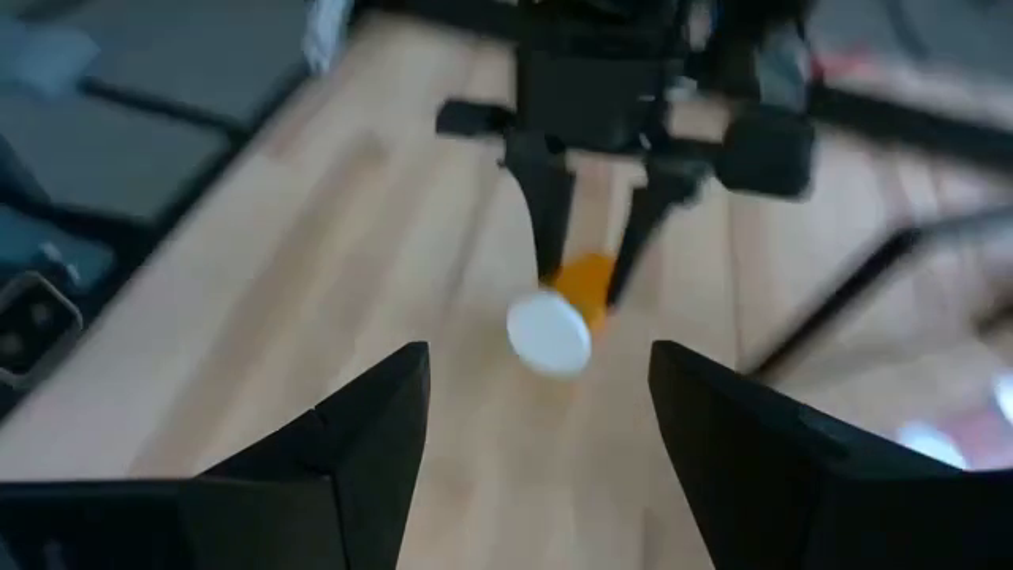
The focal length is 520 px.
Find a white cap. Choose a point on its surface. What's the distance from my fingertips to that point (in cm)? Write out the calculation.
Where the fingertips would meet: at (551, 369), depth ~ 10.9 cm
White cap: at (546, 326), depth ~ 26.4 cm
Ahead = object depth - fingertip depth = 26.4 - 10.9 = 15.5 cm
Right of the fingertips ~ 1.3 cm
Down from the fingertips ~ 0.5 cm
Distance = sqrt(ahead**2 + right**2 + down**2) = sqrt(15.5**2 + 1.3**2 + 0.5**2) = 15.6 cm
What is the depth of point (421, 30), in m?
0.52
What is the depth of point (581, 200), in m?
0.40
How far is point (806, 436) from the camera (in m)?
0.07
